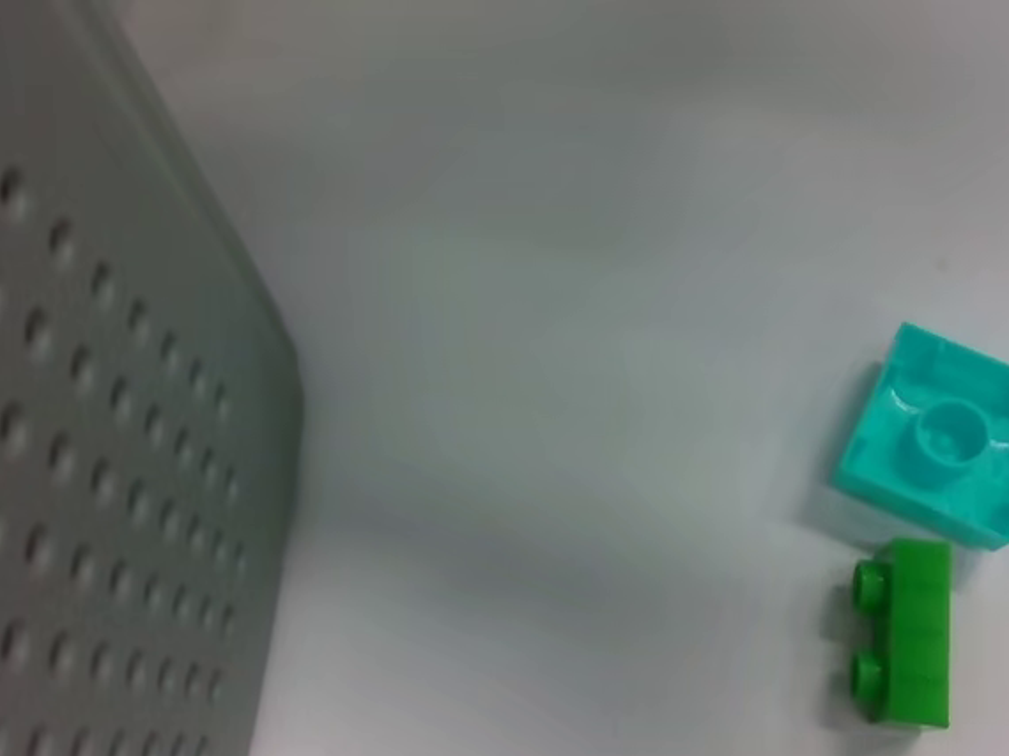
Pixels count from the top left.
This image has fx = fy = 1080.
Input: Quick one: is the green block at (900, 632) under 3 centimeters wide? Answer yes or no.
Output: yes
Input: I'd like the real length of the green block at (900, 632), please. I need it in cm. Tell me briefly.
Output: I'd guess 3.2 centimeters.
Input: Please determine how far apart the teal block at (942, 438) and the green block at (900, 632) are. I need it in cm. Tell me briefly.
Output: Just about 3.9 centimeters.
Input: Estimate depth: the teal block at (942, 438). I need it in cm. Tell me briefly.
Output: Close to 19.9 centimeters.
